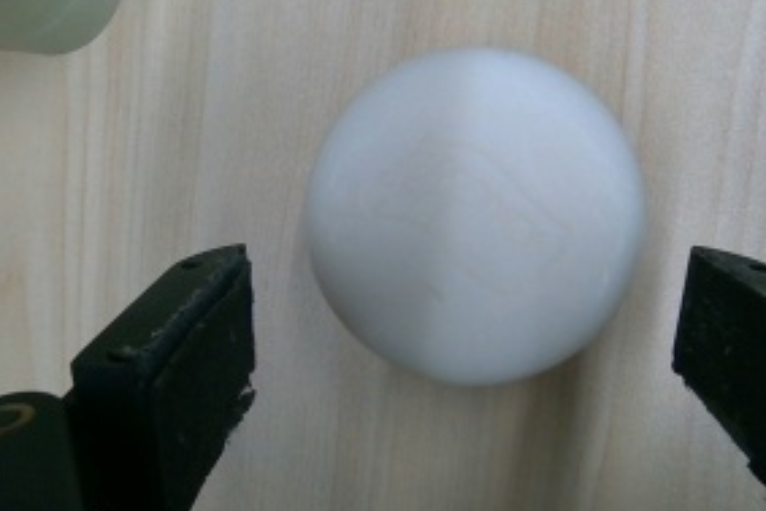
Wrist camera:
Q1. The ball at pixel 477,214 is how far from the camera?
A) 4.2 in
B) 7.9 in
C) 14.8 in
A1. A

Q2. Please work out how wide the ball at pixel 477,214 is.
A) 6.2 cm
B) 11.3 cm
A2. A

